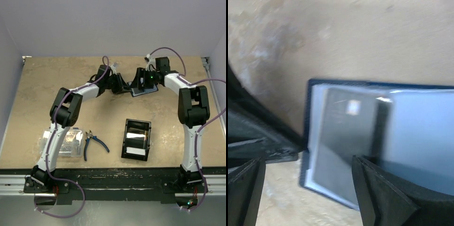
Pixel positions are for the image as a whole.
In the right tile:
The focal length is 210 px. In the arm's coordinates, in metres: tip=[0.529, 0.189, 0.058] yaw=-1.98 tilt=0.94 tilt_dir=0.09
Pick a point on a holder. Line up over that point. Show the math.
Holder: pixel (409, 122)
Where the gripper would land: (331, 158)
Gap right in the picture ~ 0.064 m
Gap up in the picture ~ 0.030 m
Picture right, in the arm's axes = (cos(yaw), sin(yaw)) = (cos(-1.98), sin(-1.98)) = (-0.398, -0.917)
Picture up, in the arm's axes = (-sin(yaw), cos(yaw)) = (0.917, -0.398)
Move = gap right * picture right + gap up * picture up = 0.064 * (-0.398, -0.917) + 0.030 * (0.917, -0.398) = (0.002, -0.071) m
Goal = tip + move = (0.529, 0.189) + (0.002, -0.071) = (0.531, 0.118) m
Distance to move = sqrt(0.002**2 + (-0.071)**2) = 0.071 m
Lined up before moving (within 0.02 m)? 0.071 >= 0.02, so no
